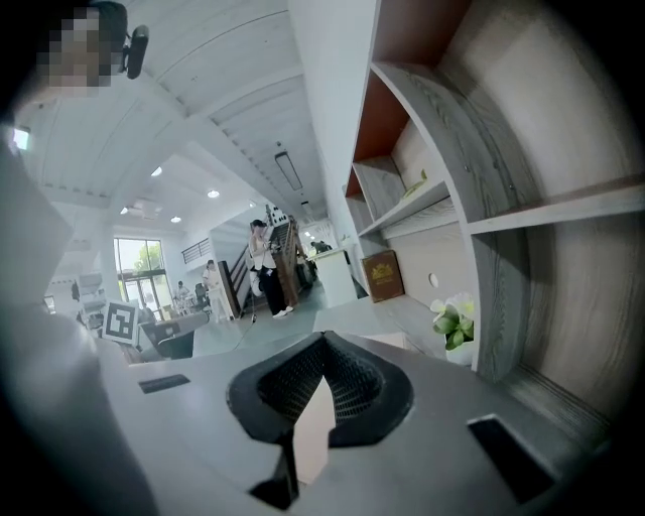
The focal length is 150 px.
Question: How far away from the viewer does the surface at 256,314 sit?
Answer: Its depth is about 113.6 inches.

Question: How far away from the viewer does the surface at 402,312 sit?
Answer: Its depth is about 19.8 inches.

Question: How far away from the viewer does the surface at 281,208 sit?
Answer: Its depth is about 153.3 inches.

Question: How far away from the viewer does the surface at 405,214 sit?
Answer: Its depth is about 13.4 inches.

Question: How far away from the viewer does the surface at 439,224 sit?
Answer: Its depth is about 11.8 inches.

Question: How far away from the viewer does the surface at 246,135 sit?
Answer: Its depth is about 60.8 inches.

